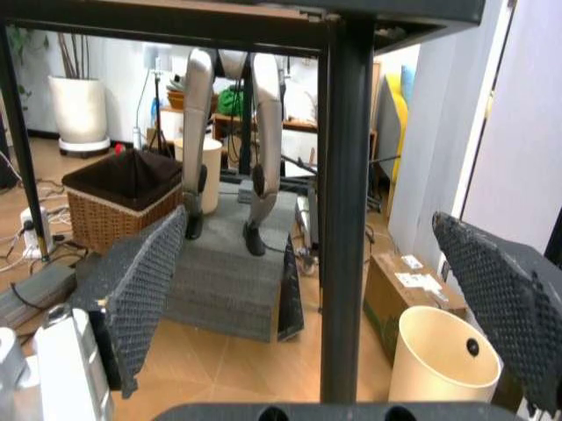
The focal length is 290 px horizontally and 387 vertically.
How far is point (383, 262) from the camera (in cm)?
106.1
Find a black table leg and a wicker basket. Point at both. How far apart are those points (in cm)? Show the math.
Black table leg: pixel (349, 59), depth: about 27.3 cm
Wicker basket: pixel (102, 221), depth: about 103.6 cm
Offset across the image: about 72.9 cm
Depth offset = 103.6 - 27.3 = 76.3 cm
Straight-line distance = sqrt(offset across the image^2 + depth offset^2) = sqrt(72.9^2 + 76.3^2) = 105.5 cm
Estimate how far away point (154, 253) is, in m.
0.082
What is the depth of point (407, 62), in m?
2.224
